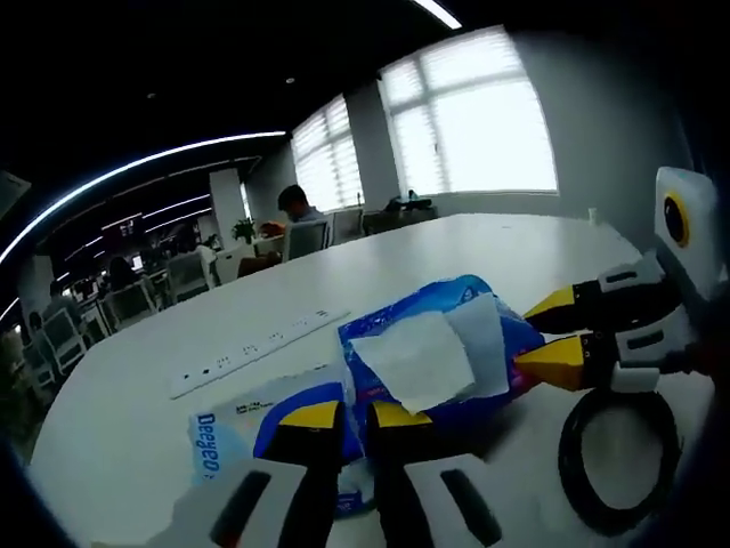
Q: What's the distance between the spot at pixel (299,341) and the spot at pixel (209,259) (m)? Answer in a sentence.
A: The segment joining the spot at pixel (299,341) and the spot at pixel (209,259) has a length of 2.91 m.
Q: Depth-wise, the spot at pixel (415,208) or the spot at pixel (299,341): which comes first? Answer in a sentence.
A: Depth-wise, of the spot at pixel (415,208) and the spot at pixel (299,341), the nearer is the spot at pixel (299,341).
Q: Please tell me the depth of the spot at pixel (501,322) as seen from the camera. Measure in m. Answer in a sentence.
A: From the lens, the spot at pixel (501,322) is about 0.13 m away.
